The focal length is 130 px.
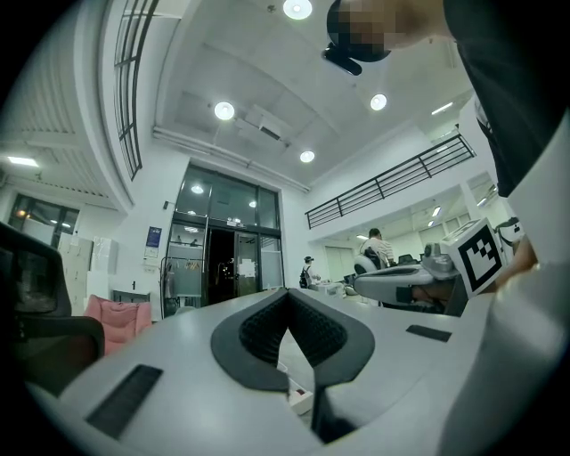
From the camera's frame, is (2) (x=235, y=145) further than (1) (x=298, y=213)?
No

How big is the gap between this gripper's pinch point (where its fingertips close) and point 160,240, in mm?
3708

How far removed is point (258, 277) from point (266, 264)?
531 millimetres

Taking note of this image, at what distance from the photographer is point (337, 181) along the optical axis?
530.6cm

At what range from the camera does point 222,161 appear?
4.16 meters

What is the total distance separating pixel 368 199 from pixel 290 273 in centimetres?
373.0

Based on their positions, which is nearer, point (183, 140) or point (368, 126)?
point (183, 140)

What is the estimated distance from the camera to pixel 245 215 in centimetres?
458.2

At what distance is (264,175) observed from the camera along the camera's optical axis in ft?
17.00

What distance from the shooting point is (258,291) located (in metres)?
3.95

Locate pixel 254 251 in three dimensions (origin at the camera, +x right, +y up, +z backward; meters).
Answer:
(-1.046, -0.909, -4.338)

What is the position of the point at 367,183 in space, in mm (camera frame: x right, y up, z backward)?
(2846, 1445, -4147)

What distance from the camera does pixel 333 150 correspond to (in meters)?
5.37

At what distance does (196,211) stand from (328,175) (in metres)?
5.48

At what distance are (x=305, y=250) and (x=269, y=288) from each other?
6.970ft

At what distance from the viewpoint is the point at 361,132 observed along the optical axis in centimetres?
444.8

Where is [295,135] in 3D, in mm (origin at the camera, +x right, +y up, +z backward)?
(381, 3555, -4793)

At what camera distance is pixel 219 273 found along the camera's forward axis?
343.1 centimetres

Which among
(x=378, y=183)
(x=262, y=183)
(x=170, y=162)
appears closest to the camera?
(x=170, y=162)

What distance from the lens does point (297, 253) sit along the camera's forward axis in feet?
16.74

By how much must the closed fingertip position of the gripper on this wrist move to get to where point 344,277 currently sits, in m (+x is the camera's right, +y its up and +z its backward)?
(3.149, -2.820, -6.511)

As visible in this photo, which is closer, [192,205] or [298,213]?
[192,205]

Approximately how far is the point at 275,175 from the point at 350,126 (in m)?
3.70

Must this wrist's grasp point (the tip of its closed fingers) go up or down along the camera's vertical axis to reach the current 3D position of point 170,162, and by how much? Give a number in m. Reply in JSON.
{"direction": "up", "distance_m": 1.853}

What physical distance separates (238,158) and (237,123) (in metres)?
1.18

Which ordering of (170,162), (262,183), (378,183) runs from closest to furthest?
(170,162)
(378,183)
(262,183)

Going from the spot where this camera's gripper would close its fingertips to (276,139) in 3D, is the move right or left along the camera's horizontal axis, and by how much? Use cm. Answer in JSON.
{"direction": "left", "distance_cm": 27.9}
